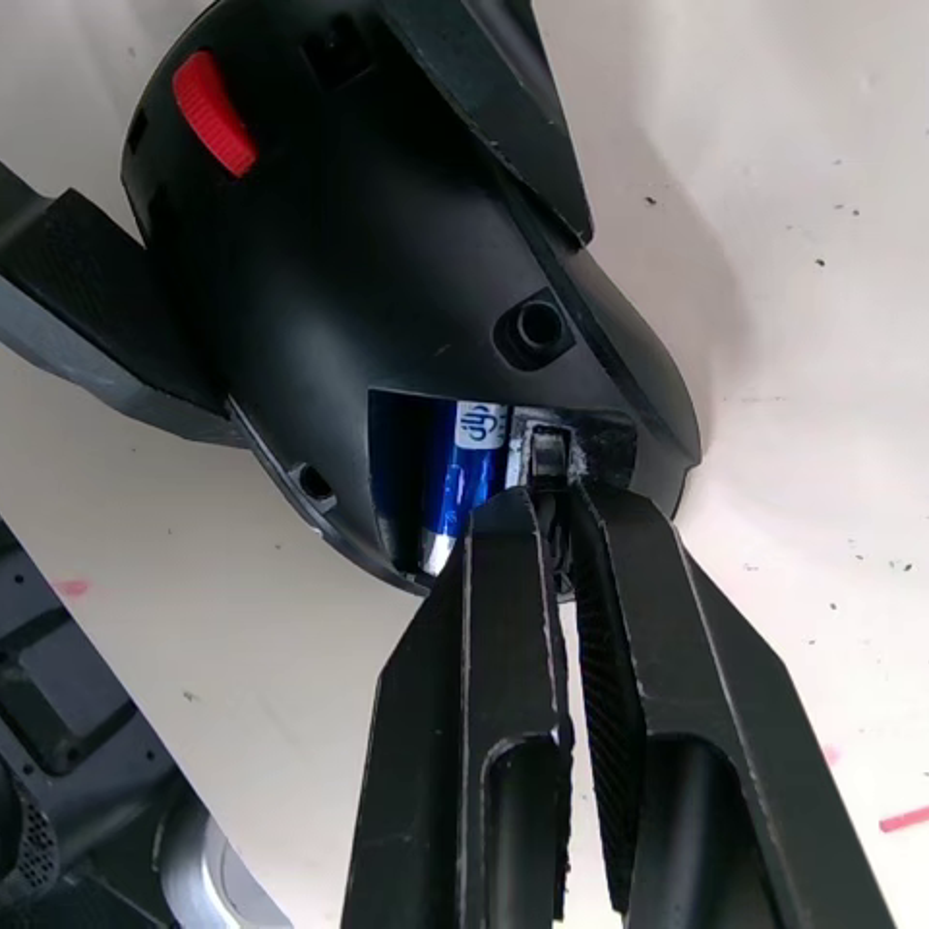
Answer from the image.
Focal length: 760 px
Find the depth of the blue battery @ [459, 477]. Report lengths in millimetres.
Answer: 109 mm
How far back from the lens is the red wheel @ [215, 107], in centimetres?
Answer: 9.9 cm
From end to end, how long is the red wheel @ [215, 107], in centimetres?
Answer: 1.7 cm
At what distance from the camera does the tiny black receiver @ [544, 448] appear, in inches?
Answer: 4.1 in
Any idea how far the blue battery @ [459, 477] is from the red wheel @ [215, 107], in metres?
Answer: 0.059 m
